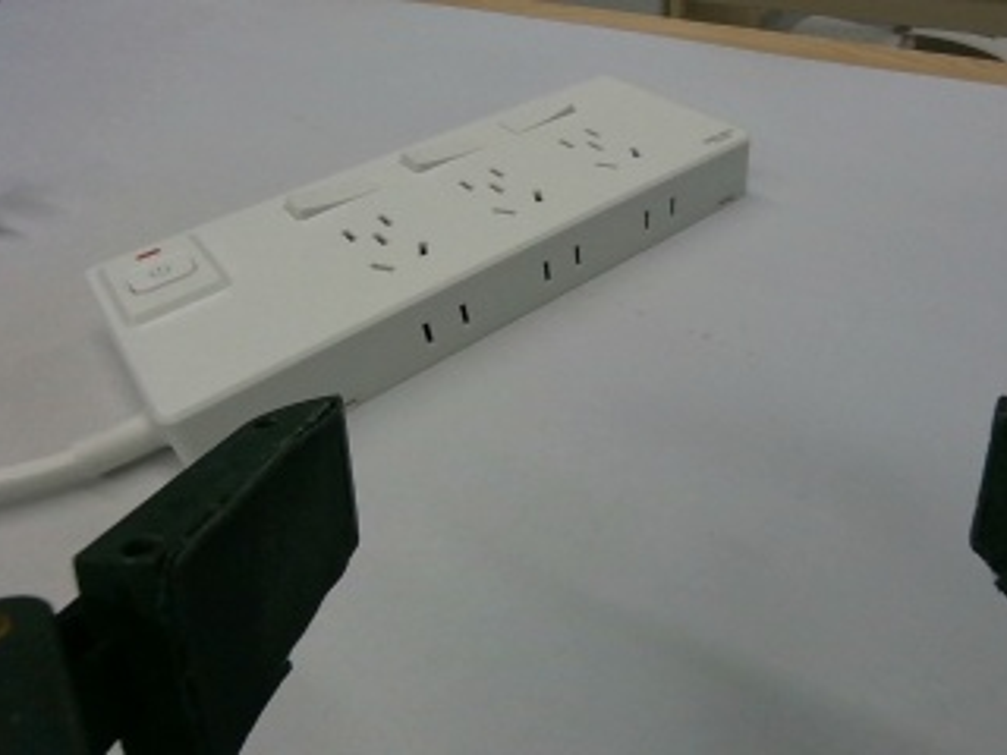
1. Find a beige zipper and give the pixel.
I can't see the beige zipper here.
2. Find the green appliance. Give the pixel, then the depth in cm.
I can't tell, because I don't see any green appliance.
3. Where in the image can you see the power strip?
x=420, y=262
